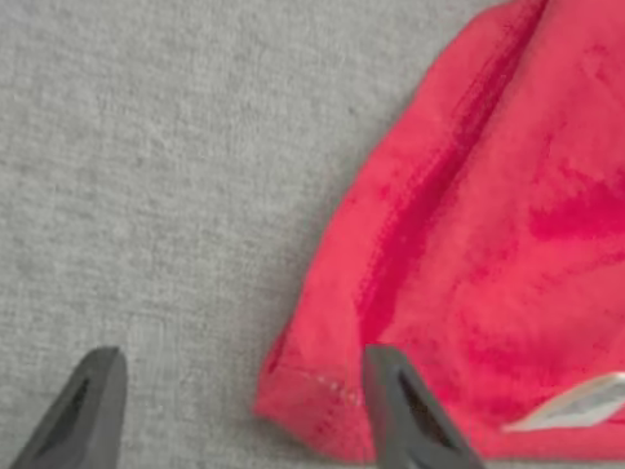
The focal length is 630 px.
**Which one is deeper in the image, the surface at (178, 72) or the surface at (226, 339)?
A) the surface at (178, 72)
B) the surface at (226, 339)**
A) the surface at (178, 72)

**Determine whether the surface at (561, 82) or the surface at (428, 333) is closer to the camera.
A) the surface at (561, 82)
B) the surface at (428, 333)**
B) the surface at (428, 333)

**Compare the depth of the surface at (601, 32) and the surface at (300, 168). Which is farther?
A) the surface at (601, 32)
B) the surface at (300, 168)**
A) the surface at (601, 32)

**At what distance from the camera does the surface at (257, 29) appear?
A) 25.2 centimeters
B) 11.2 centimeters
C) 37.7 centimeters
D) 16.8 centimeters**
D) 16.8 centimeters

